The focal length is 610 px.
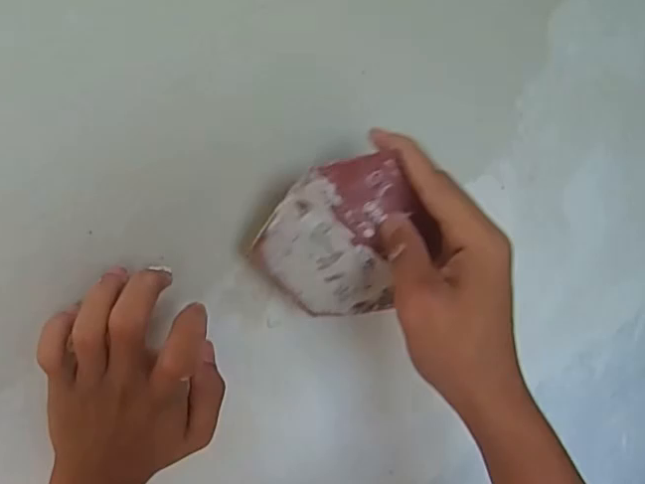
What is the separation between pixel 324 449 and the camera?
438 mm

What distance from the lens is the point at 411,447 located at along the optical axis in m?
0.483

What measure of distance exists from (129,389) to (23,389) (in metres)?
0.071

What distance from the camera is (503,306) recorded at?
305 mm

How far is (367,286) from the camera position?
13.94 inches

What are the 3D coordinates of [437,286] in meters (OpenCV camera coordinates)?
(0.055, 0.019, 0.288)

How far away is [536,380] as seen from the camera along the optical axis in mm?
532

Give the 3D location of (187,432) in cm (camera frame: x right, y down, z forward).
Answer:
(-7.6, 10.8, 32.8)

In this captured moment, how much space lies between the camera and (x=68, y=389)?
0.981ft

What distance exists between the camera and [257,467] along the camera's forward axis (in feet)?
1.349

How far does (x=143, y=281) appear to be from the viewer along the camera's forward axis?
0.292 meters

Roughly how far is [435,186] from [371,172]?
0.034 metres

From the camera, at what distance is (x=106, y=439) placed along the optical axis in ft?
0.984

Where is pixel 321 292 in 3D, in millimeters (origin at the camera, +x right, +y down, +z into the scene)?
(-1, 29, 355)
